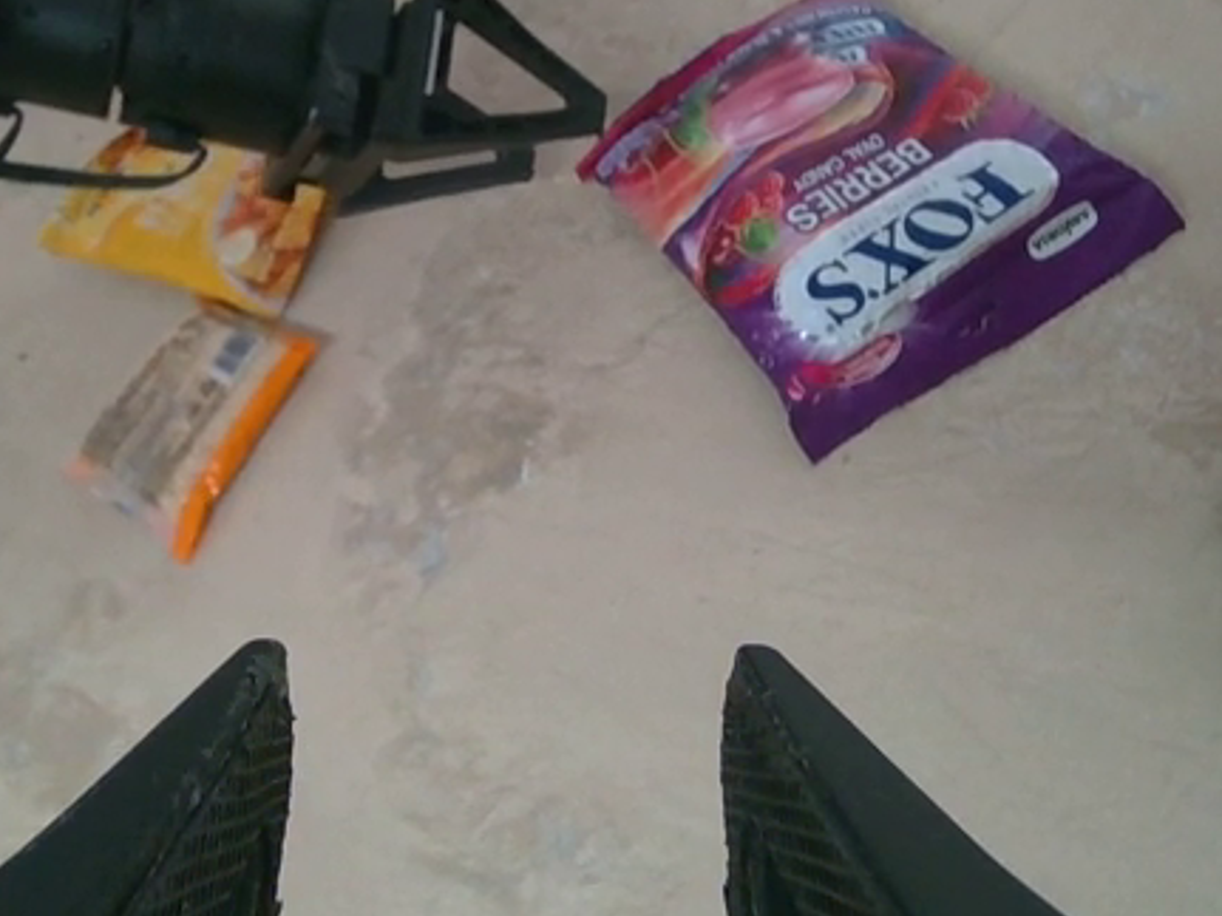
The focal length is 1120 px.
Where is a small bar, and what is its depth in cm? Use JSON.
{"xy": [191, 421], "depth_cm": 45.6}
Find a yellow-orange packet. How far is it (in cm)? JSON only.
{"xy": [182, 214], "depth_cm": 51.5}
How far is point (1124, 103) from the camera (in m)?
0.374
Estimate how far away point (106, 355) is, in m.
0.519
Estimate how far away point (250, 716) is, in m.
0.083
